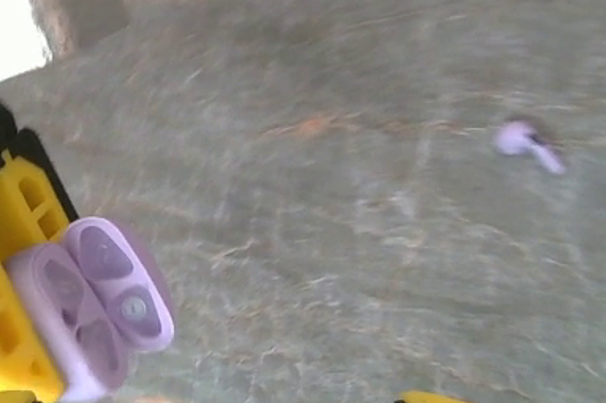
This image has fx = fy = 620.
Question: To move the purple case @ (111, 256) closer to the middle of the picture, which way would it have to go, left or right?
Answer: right

Question: If the hand sits mid-frame, which side of it, left or right, has more room to spare because of the purple case @ (111, 256)?
Answer: right

